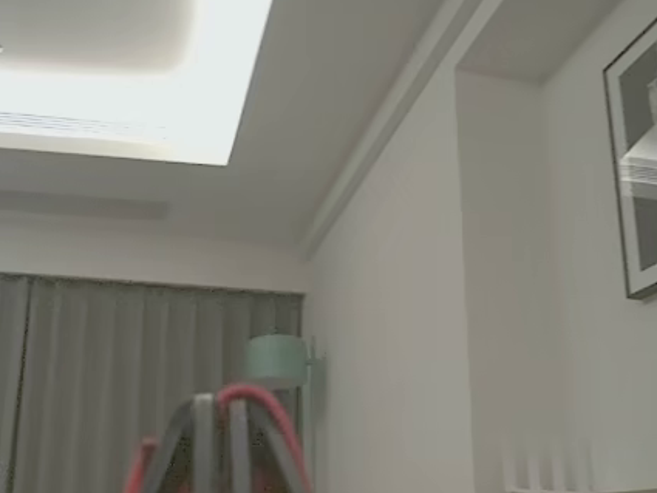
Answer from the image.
Which sits in front relative to the camera, pixel (348, 404) or pixel (459, 53)?
pixel (459, 53)
Determine whether pixel (2, 47) is located at a distance greater than 6.7 metres from the camera. (yes/no)
no
Pixel (342, 414) vs pixel (470, 371), which is nearer the lens?
pixel (470, 371)
